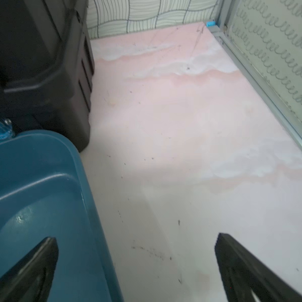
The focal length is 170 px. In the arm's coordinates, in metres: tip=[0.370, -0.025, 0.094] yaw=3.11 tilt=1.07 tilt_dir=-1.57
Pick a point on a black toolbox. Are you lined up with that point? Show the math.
Black toolbox: pixel (0, 52)
Going straight down, the gripper lands at: (139, 256)
Error right in the image ≈ -0.083 m
Error up in the image ≈ 0.091 m
Image right, in the arm's axes = (cos(yaw), sin(yaw)) = (cos(3.11), sin(3.11)) = (-1.000, 0.032)
Image up, in the arm's axes = (-sin(yaw), cos(yaw)) = (-0.032, -1.000)
Move = error right × image right + error up × image up = -0.083 × (-1.000, 0.032) + 0.091 × (-0.032, -1.000) = (0.080, -0.094) m
New position = tip + move = (0.370, -0.025) + (0.080, -0.094) = (0.450, -0.119) m
Distance to move = √(0.080² + (-0.094)²) = 0.123 m
Lined up (within 0.02 m)? 0.123 ≥ 0.02, so no
